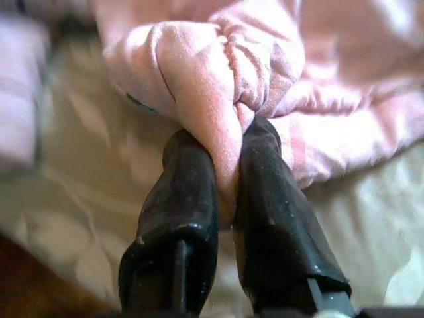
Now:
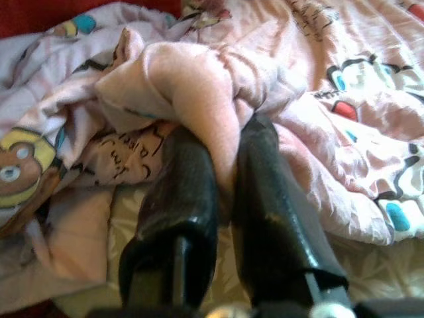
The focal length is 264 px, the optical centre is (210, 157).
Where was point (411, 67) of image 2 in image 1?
out of view
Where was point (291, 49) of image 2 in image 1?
out of view
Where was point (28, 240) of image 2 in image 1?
out of view
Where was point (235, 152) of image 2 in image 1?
moved
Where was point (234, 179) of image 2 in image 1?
on the gripper
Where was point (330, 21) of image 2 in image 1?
out of view
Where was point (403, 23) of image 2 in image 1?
out of view
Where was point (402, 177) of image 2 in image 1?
out of view
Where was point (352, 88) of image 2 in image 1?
out of view
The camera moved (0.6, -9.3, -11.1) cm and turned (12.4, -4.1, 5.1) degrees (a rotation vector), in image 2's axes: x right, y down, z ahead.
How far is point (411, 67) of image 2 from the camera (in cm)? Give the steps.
Same point in image 1: out of view, so can't triangulate
Estimated depth ≈ 45.6 cm
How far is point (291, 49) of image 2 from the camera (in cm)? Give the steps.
Same point in image 1: out of view, so can't triangulate
Estimated depth ≈ 46.8 cm
